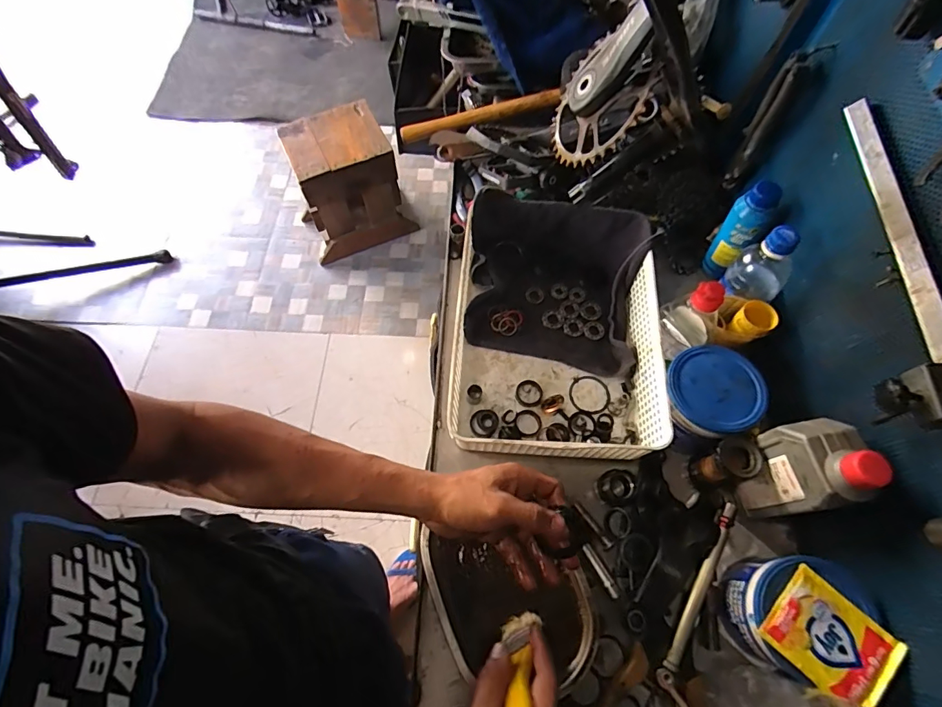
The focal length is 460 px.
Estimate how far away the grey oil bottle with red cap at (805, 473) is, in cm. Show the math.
Edge pixels: (736, 496), (891, 465)
Physical span ≈ 15.9 cm
Apparent span = √((891 − 736)² + (496 − 465)²) = 158 px
Depth = focal length × physical span ÷ apparent span = 460 × 15.9 ÷ 158 = 46.3 cm
